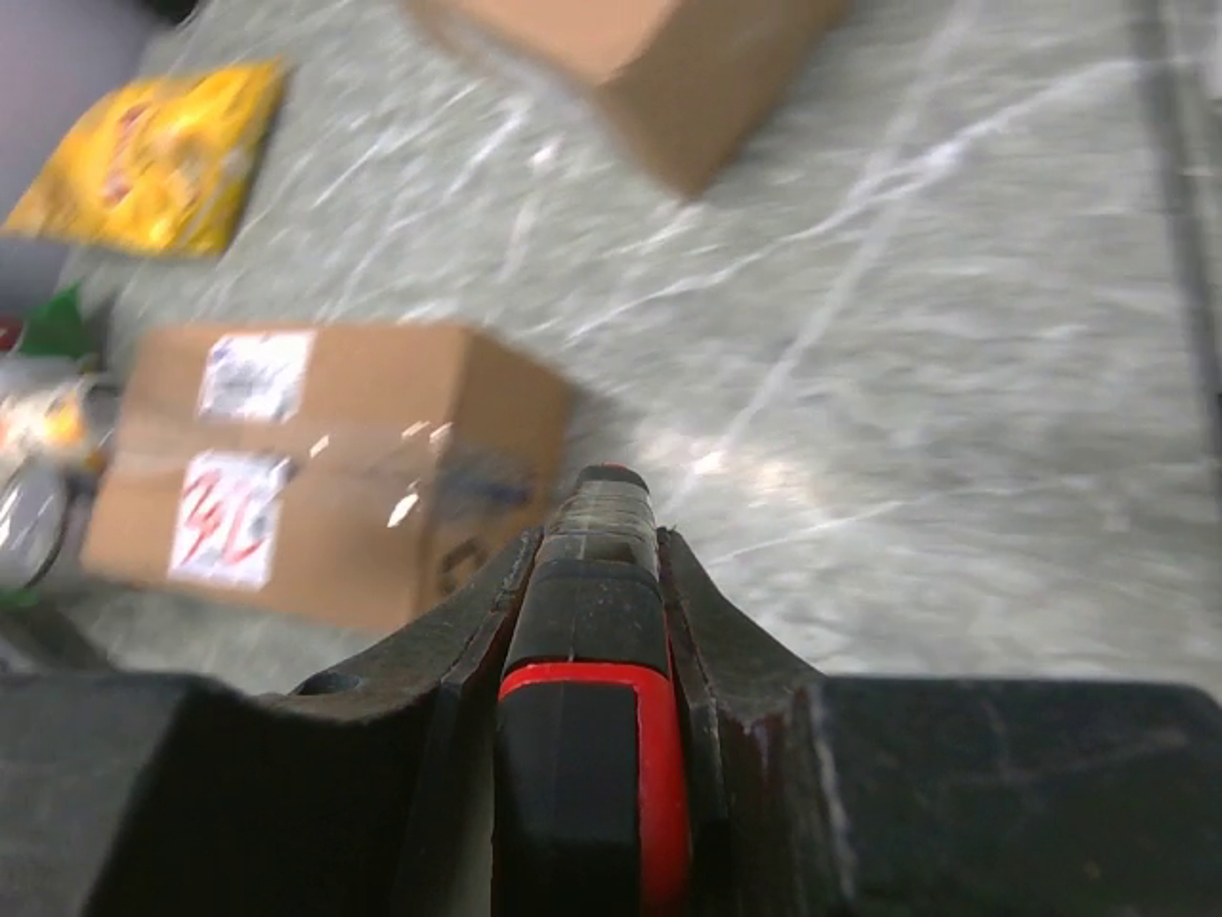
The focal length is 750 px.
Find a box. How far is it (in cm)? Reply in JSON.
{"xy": [333, 472], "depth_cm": 34.9}
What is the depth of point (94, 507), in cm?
43.6
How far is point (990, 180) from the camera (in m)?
0.348
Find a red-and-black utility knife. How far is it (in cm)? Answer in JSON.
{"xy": [592, 793], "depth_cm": 7.1}
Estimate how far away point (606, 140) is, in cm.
44.7
